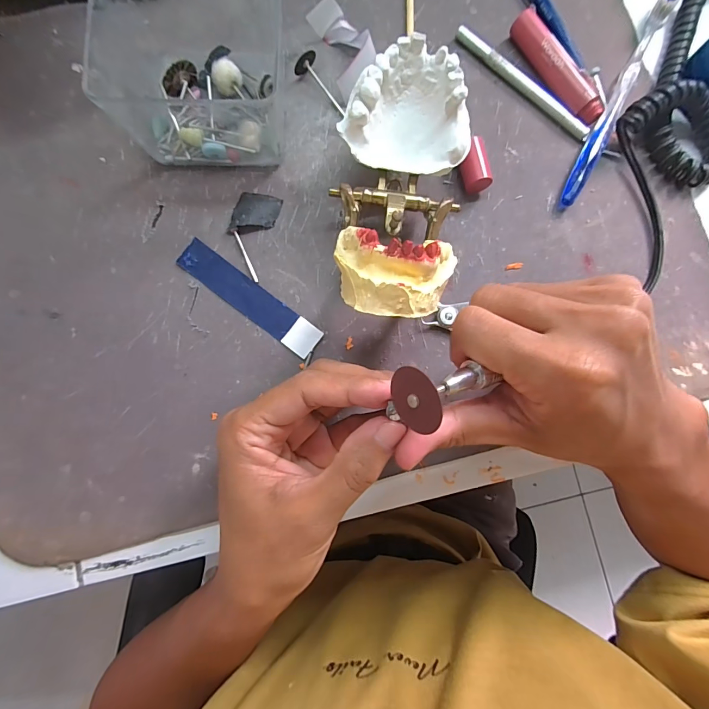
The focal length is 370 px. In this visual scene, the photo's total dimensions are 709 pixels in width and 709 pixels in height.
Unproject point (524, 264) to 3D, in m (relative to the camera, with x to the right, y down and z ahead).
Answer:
(0.113, -0.060, 0.244)

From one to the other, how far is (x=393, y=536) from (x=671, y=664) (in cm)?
23.8

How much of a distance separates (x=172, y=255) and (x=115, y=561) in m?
0.188

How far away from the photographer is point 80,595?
52.0 cm

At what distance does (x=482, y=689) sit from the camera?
7.63 inches

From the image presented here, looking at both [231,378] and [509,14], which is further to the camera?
[509,14]

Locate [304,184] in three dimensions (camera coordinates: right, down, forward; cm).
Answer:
(-3.3, -11.4, 24.5)

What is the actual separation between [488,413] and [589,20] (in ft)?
1.021

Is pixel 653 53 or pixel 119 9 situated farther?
pixel 653 53

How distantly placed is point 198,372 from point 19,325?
114 mm

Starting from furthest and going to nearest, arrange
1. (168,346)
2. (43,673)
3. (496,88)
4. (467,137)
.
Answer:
(43,673) → (496,88) → (168,346) → (467,137)

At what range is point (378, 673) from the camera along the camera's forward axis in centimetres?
20.7

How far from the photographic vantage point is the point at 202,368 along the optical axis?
0.750 feet

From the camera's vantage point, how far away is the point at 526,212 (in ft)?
0.815

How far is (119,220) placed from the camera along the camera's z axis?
23.5 centimetres

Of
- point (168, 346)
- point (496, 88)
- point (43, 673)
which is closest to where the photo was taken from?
point (168, 346)

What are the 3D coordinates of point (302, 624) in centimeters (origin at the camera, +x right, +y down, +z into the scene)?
(-3.7, 19.1, 25.9)

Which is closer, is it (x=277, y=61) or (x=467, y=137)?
(x=467, y=137)

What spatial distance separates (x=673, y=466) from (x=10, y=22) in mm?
483

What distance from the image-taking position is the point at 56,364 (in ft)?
0.735

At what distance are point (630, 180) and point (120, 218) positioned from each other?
34.2cm

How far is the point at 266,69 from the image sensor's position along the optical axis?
242mm

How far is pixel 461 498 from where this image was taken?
482mm
